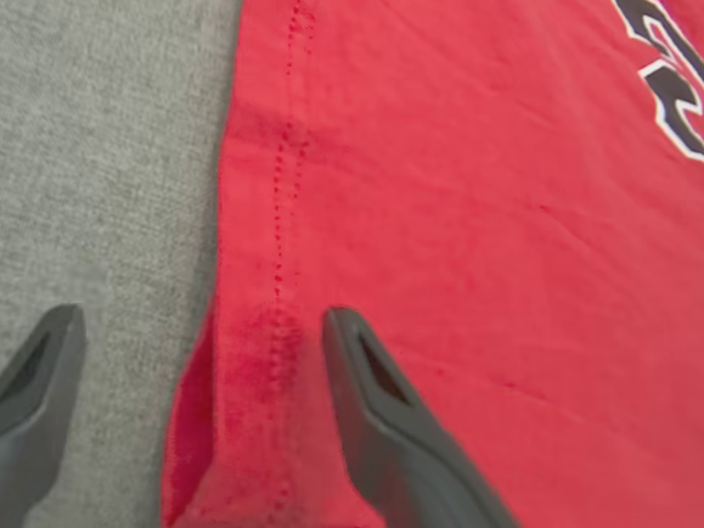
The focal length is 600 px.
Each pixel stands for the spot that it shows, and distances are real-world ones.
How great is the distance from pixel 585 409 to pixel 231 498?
9.2 cm

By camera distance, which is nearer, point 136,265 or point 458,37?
point 136,265

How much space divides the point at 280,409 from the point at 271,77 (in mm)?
68

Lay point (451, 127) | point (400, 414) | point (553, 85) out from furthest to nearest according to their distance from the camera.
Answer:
1. point (553, 85)
2. point (451, 127)
3. point (400, 414)

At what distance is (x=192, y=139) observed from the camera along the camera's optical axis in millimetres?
113

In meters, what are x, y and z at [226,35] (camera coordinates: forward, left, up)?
(0.126, 0.026, 0.049)

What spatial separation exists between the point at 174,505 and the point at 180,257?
4.3 cm

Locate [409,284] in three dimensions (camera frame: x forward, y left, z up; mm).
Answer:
(130, -11, -4)

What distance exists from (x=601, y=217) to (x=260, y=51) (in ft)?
0.328

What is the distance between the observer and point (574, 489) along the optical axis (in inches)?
5.57

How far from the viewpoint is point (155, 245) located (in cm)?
10.2

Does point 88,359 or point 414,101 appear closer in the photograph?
point 88,359

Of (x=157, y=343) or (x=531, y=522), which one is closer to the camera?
(x=157, y=343)

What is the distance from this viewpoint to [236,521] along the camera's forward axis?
0.296 ft

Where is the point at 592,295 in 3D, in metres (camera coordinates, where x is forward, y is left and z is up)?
(0.163, -0.056, -0.008)

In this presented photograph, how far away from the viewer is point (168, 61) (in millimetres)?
116

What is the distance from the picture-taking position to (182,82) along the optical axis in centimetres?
11.6

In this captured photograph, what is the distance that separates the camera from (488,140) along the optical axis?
0.159m

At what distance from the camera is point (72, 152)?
98 millimetres

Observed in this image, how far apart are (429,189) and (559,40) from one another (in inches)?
3.41

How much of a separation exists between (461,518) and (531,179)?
0.109 metres

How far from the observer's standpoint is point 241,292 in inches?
3.99

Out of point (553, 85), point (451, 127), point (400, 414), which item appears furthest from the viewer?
point (553, 85)
